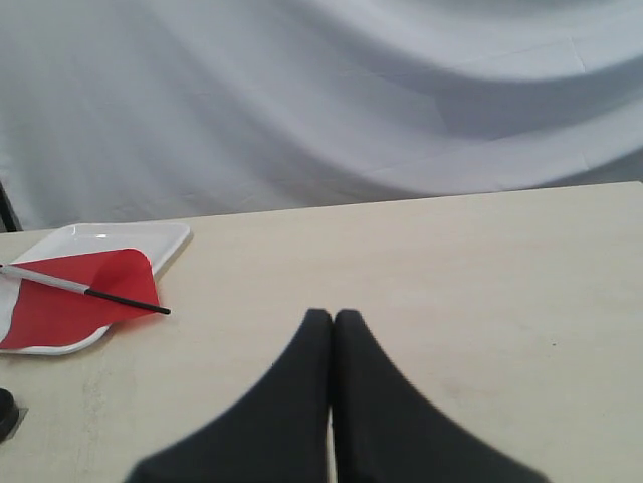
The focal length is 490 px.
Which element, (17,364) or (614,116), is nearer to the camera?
(17,364)

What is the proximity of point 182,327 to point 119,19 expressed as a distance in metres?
0.89

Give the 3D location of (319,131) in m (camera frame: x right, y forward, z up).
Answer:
(-0.001, 1.219, 0.219)

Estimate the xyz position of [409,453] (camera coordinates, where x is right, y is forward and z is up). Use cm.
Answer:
(1.1, 6.1, -2.8)

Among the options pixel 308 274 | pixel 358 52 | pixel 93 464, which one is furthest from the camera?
pixel 358 52

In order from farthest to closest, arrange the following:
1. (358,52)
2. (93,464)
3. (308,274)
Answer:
(358,52) > (308,274) > (93,464)

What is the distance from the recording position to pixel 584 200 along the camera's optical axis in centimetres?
66.3

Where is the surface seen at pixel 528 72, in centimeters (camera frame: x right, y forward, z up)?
(48.5, 116.0, 34.2)

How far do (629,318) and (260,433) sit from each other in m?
0.48

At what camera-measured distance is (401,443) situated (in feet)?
0.21

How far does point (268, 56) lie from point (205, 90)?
0.17m

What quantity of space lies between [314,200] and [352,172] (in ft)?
0.41

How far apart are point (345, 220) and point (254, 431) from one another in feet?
1.99

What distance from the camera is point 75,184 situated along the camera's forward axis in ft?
4.29

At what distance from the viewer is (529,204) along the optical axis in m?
0.67

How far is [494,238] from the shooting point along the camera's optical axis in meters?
0.59

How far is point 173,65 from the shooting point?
1151 mm

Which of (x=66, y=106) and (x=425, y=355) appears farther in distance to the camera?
(x=66, y=106)

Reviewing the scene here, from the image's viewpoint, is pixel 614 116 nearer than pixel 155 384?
No

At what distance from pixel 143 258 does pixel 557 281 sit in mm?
446

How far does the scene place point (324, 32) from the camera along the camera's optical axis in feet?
3.67

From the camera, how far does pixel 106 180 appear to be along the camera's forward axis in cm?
129.6

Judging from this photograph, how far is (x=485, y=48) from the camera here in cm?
114.6
